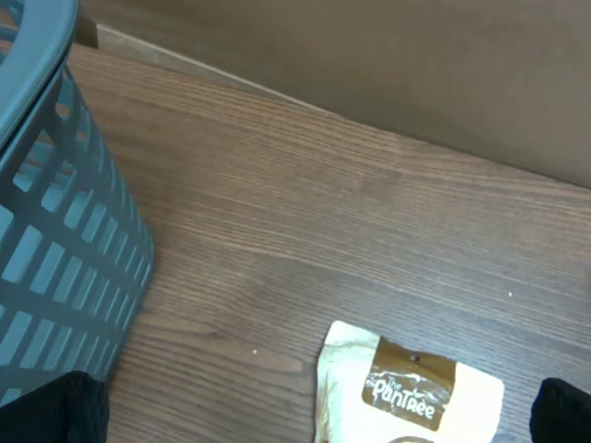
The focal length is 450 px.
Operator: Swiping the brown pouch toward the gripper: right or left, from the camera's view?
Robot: left
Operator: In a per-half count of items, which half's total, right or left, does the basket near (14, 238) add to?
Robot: left
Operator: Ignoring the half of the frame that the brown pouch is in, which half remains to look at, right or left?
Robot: left
